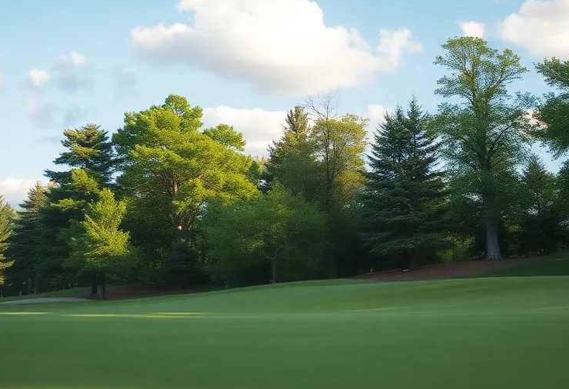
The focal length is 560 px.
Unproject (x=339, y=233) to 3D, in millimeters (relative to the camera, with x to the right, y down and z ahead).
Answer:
(3744, 2667, 37946)

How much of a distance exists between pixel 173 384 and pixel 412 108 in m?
33.3

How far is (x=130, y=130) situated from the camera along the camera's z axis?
147 ft

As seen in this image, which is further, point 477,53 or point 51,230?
point 51,230

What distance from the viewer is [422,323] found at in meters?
7.30

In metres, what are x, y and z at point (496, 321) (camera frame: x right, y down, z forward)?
(2.66, 1.60, 6.91)

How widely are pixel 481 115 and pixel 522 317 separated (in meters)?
27.1

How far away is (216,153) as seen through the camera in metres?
40.2

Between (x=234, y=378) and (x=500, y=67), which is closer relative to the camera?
(x=234, y=378)

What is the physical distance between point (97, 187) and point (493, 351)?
42.9 metres

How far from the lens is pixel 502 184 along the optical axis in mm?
32144

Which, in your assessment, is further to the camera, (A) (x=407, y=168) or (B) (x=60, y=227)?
(B) (x=60, y=227)

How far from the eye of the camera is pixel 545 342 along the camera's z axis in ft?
15.2

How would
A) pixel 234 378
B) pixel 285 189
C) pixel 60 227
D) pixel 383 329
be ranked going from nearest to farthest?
1. pixel 234 378
2. pixel 383 329
3. pixel 285 189
4. pixel 60 227

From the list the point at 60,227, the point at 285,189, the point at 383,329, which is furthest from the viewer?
the point at 60,227

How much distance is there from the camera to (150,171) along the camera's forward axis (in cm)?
4056

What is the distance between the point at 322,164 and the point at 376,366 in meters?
37.2

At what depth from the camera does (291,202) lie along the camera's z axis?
33.2 metres

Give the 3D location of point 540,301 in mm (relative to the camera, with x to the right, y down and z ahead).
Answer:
(5702, 2389, 12206)

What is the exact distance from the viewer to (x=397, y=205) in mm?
33152

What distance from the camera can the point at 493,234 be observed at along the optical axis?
3254cm

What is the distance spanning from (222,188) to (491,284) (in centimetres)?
2618

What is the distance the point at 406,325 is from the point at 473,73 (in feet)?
100.0
